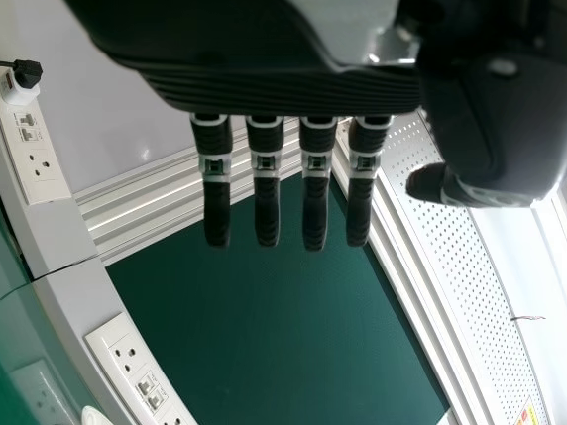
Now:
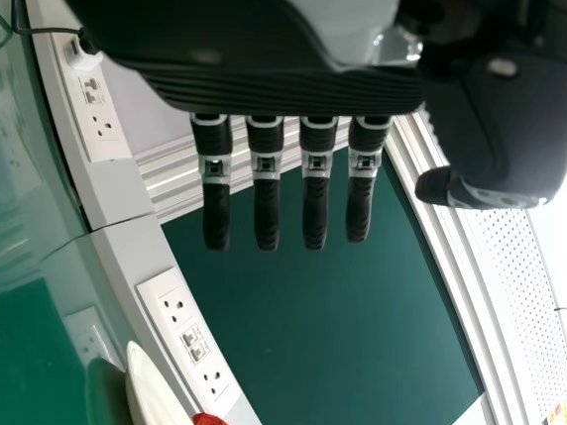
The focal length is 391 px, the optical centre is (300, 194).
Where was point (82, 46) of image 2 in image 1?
[17, 79]
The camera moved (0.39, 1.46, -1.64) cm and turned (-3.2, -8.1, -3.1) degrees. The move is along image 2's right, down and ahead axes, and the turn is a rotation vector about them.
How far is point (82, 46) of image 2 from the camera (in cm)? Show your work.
Match in image 1: (17, 79)
Lens distortion: too large to triangulate
Depth ≈ 45.4 cm
